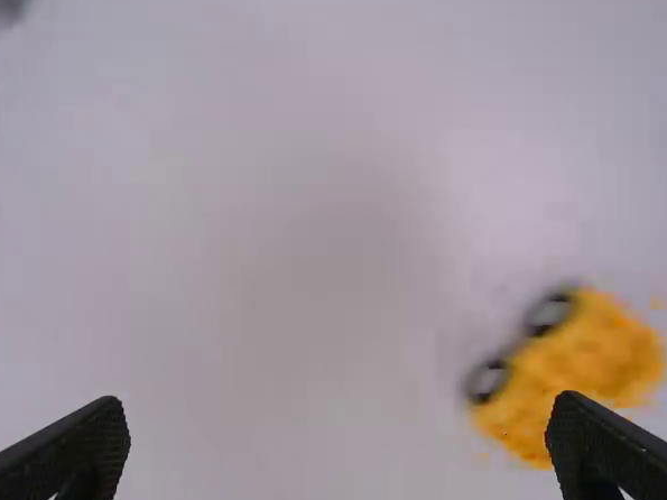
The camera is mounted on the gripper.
[request] So how far away from us is the yellow car at x=581, y=373 in this picture? (Unit: centimetres)
[reply] 22 centimetres
[request] What's the z-distance of the spot at x=452, y=313 from the camera? (Unit: centimetres)
[reply] 25 centimetres
[request] Need the camera-distance difference: the spot at x=492, y=313 minus the spot at x=590, y=403. (Unit: centimetres)
[reply] 16 centimetres
